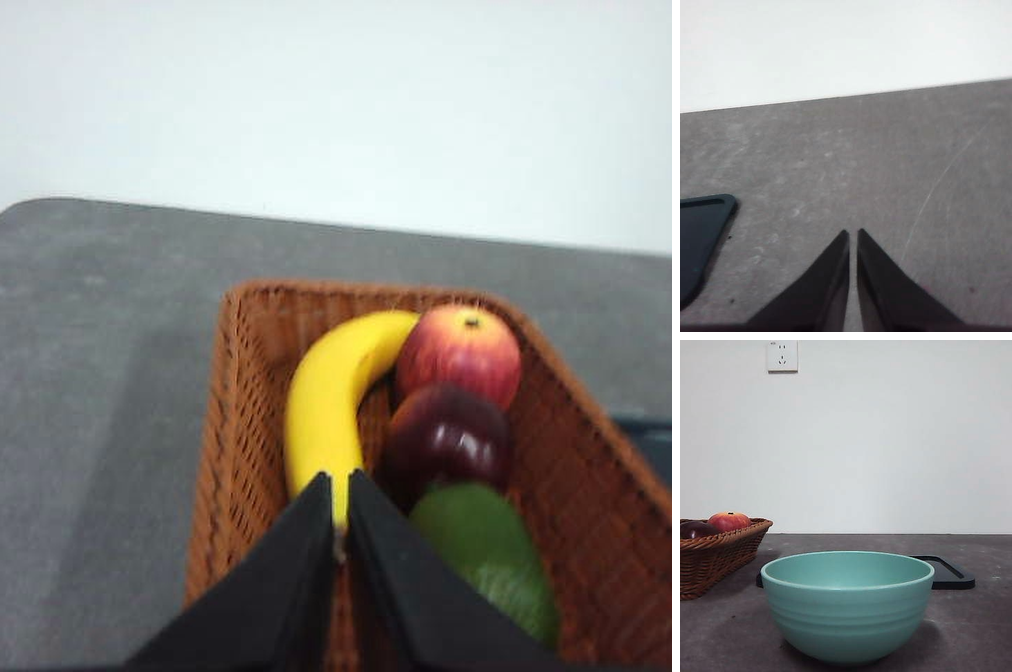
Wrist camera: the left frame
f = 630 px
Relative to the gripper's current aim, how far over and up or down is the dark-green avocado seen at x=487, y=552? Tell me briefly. I'd say 2.0 inches right and 3.0 inches down.
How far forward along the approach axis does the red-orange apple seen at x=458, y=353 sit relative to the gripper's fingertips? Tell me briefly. Around 8.2 inches to go.
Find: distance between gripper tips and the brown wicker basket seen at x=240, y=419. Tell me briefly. 6.6 inches from the fingertips.
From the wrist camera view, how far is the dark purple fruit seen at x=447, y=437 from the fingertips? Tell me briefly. approx 6.8 inches
